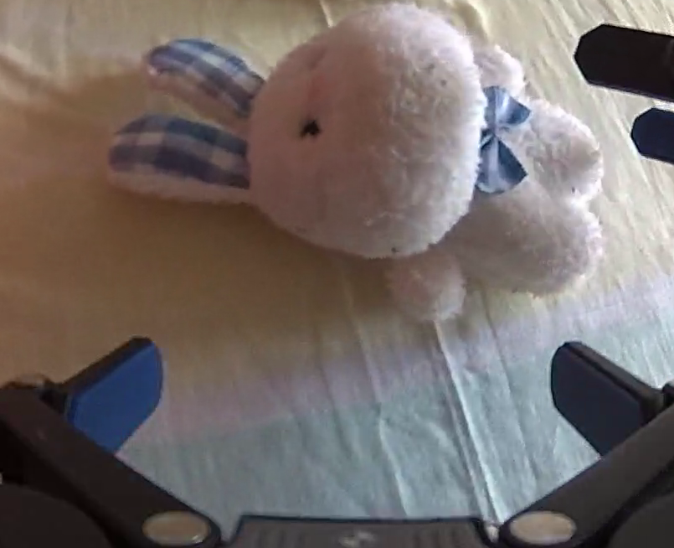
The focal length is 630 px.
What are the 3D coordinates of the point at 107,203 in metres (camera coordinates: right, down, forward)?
(-0.077, -0.022, 0.200)

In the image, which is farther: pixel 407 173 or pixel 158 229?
pixel 158 229

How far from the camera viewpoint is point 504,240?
0.190 metres

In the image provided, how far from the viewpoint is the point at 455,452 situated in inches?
7.67

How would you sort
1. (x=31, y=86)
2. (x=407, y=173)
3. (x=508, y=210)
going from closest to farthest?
(x=407, y=173) < (x=508, y=210) < (x=31, y=86)

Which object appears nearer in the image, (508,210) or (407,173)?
(407,173)

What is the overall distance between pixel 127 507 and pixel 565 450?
0.563 feet

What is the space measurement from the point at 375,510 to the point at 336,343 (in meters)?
0.055

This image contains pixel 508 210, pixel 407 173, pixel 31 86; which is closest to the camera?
pixel 407 173

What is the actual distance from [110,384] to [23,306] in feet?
0.301

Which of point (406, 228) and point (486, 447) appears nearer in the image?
point (406, 228)

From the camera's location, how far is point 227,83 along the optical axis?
0.196 m

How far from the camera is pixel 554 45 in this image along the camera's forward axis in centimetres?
26.4

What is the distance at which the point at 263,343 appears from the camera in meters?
0.195

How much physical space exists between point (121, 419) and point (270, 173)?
0.086 m

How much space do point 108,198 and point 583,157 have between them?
0.532 ft

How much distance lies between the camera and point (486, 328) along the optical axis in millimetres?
211

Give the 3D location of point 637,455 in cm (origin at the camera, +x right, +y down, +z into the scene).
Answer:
(4.0, 2.6, 7.5)

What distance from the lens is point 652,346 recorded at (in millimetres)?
220

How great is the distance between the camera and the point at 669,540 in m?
0.056

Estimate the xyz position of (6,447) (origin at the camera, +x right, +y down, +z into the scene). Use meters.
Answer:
(-0.052, 0.029, 0.087)

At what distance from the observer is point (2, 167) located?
19.6 cm

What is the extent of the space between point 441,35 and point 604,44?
44 mm
